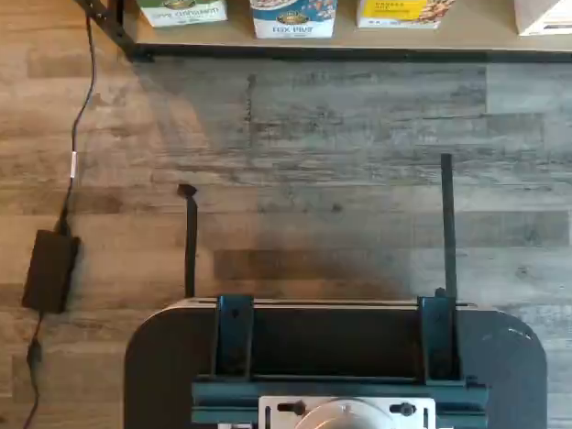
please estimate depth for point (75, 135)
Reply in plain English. That's 1017 mm.
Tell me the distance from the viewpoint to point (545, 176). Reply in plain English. Close to 980 mm.
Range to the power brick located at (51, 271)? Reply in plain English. Approximately 996 mm.
